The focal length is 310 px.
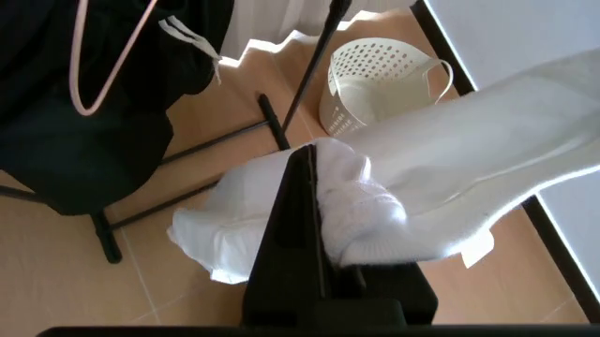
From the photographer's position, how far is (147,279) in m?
1.109

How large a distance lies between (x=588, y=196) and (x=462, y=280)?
59.8 cm

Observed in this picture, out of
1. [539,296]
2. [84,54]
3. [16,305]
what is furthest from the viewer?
[539,296]

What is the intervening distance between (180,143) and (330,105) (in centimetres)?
61.9

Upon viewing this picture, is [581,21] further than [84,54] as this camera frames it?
Yes

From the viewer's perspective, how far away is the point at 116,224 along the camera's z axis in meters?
1.122

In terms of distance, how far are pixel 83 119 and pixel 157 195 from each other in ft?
3.030

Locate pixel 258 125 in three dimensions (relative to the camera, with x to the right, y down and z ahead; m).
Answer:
(-0.160, -0.190, 1.321)

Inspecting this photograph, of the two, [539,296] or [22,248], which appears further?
[539,296]

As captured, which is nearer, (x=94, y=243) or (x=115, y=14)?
(x=115, y=14)

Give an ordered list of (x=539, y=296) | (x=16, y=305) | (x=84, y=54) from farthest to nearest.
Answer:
(x=539, y=296) > (x=16, y=305) > (x=84, y=54)

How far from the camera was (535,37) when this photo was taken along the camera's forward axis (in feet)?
3.912

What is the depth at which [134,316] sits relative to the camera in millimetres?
1067

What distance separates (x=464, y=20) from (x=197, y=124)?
4.292 feet

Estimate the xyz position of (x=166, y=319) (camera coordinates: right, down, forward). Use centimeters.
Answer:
(-45.6, 53.0, 108.3)

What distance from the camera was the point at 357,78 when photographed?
142.9 centimetres

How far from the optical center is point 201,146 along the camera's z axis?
4.094 feet

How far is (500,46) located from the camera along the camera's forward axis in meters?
1.322

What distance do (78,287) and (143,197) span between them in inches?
14.32

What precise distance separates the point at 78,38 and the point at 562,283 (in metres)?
1.979

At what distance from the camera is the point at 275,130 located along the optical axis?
132.6cm

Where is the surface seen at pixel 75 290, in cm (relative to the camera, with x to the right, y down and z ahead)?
(-75.4, 41.4, 104.9)

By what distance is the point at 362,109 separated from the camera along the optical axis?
1.450 m
